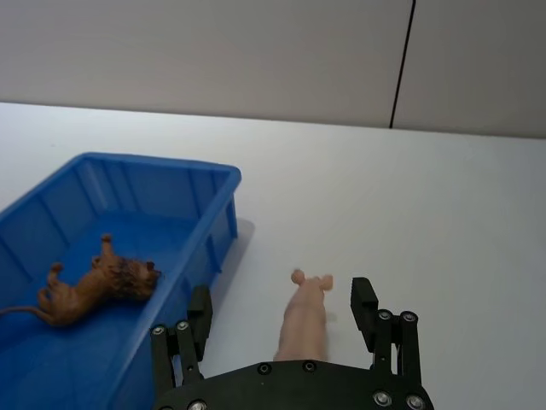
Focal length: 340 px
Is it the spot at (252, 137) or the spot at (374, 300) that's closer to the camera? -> The spot at (374, 300).
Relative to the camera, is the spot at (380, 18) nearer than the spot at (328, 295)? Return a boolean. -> False
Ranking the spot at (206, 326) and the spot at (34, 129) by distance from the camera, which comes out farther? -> The spot at (34, 129).
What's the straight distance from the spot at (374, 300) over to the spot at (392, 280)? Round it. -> 15 cm.
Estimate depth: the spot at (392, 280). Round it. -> 30 cm.
